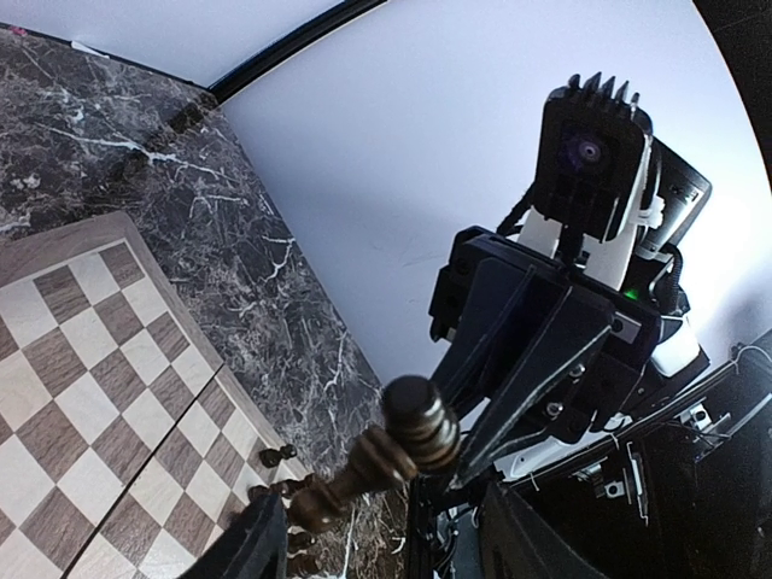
Aligning the TCP with the small pawn at (272, 457) requires a shift to the left.
Counting only the direction the gripper points, the small pawn at (272, 457) is ahead of the jaw tips by 15.0 cm.
